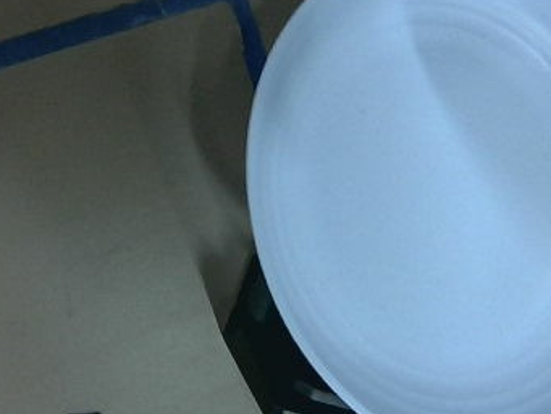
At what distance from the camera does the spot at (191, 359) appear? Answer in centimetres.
33.3
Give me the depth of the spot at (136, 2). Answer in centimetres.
29.4
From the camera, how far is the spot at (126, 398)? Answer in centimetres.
32.8
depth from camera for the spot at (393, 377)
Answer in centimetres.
30.4
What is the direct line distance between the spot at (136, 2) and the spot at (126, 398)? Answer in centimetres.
16.8
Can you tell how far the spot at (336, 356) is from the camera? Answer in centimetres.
28.7
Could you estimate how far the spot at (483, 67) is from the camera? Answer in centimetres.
31.8
